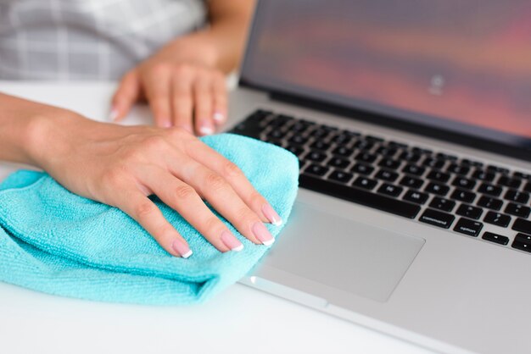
Input: What's the camera's distance to the keyboard key at pixel <360, 196>?
Output: 56 centimetres.
Input: What's the camera's distance to point <371, 119>?
Output: 65 centimetres.
Input: What's the camera's distance to point <412, 46>?
Output: 63 centimetres.
Input: What's the camera's distance to point <34, 282>?
Output: 47 centimetres.
Input: What's the camera's distance to point <122, 296>?
Output: 47 centimetres.
Input: how far is the keyboard key at pixel <360, 196> from point <122, 296> in real life
Output: 16 centimetres.
Input: Compute the norm of the vector from point <371, 119> to point <412, 46>.
Output: 6 centimetres.
